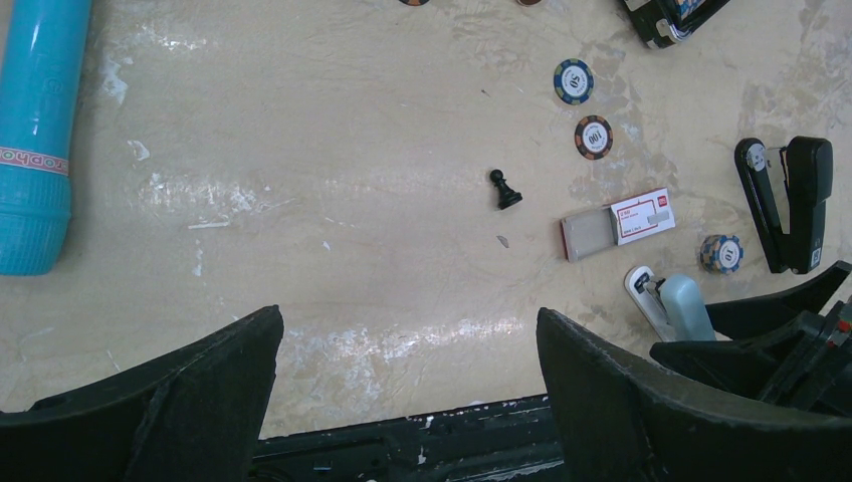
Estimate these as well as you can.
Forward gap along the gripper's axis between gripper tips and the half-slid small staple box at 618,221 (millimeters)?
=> 195 millimeters.
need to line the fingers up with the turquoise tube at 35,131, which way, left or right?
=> Left.
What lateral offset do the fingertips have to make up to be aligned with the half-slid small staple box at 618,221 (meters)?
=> Right by 0.177 meters.
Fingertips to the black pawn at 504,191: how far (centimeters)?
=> 22.7 centimeters.
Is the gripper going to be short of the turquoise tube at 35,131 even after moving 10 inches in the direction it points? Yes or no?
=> No.
